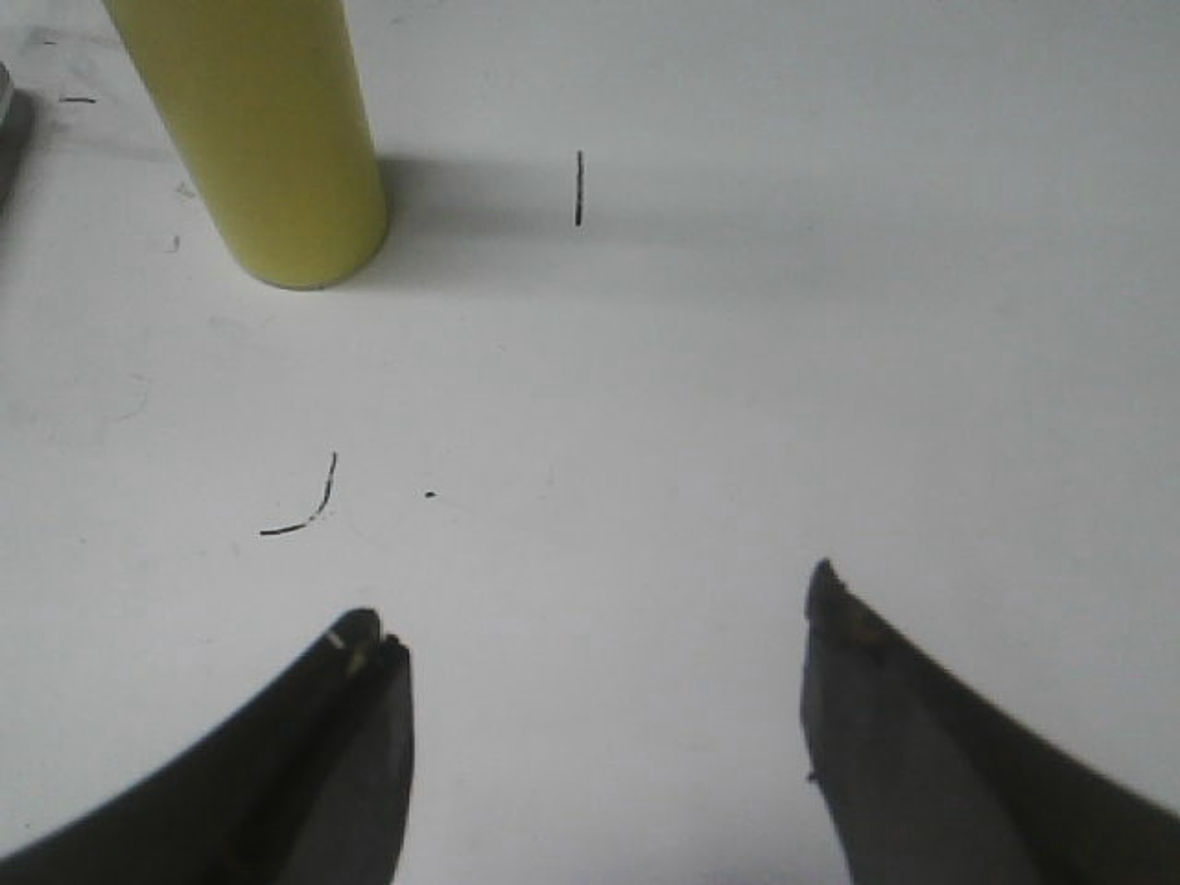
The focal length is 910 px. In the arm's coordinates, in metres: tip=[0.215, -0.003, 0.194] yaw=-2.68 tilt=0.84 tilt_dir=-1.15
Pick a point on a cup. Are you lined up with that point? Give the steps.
Cup: at (251, 83)
Going straight down, the gripper lands at: (586, 802)
Offset right in the picture ≈ -0.092 m
Offset up in the picture ≈ 0.175 m
Picture right, in the arm's axes = (cos(yaw), sin(yaw)) = (cos(-2.68), sin(-2.68)) = (-0.895, -0.445)
Picture up, in the arm's axes = (-sin(yaw), cos(yaw)) = (0.445, -0.895)
Move = offset right · picture right + offset up · picture up = -0.092 · (-0.895, -0.445) + 0.175 · (0.445, -0.895) = (0.160, -0.116) m
Goal = tip + move = (0.215, -0.003) + (0.160, -0.116) = (0.375, -0.119) m
Length of the move = √(0.160² + (-0.116)²) = 0.198 m
Lined up (within 0.02 m)? 0.198 ≥ 0.02, so no
